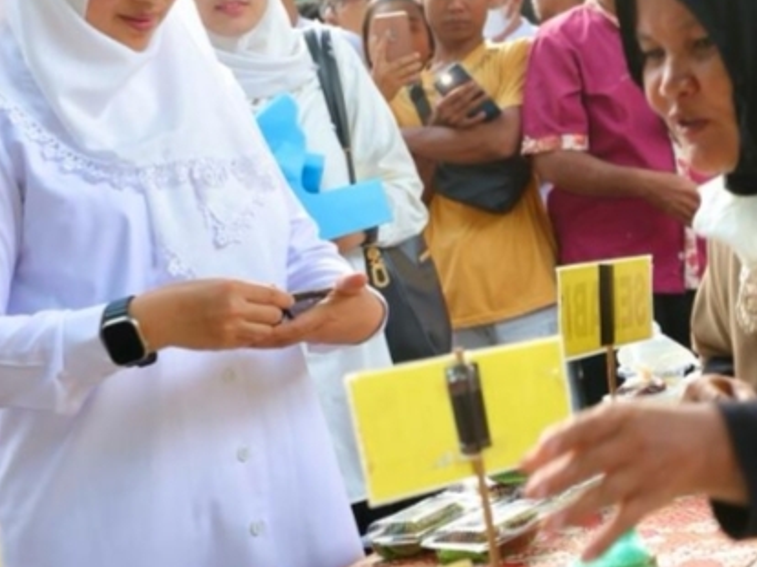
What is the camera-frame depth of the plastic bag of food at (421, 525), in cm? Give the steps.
Opposite edges: (367, 549), (471, 499)
Real size parallel to the image plane ≈ 17.4 cm
Size in the image = √((471 - 367)² + (549 - 499)²) = 115 px
Focal length ≈ 1660 px
Depth = focal length × real size / size in the image = 1660 × 17.4 / 115 = 251.2 cm
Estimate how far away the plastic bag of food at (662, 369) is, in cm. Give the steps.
Opposite edges: (618, 363), (698, 363)
Real size parallel to the image plane ≈ 17.1 cm
Size in the image = 698 - 618 = 80 px
Depth = focal length × real size / size in the image = 1660 × 17.1 / 80 = 354.8 cm
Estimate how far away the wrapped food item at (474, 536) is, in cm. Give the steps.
Opposite edges: (422, 540), (538, 527)
Real size parallel to the image plane ≈ 17.1 cm
Size in the image = √((538 - 422)² + (540 - 527)²) = 117 px
Depth = focal length × real size / size in the image = 1660 × 17.1 / 117 = 242.6 cm
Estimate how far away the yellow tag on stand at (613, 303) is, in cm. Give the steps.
Opposite edges: (601, 261), (601, 350)
Real size parallel to the image plane ≈ 13.3 cm
Size in the image = 350 - 261 = 89 px
Depth = focal length × real size / size in the image = 1660 × 13.3 / 89 = 248.1 cm
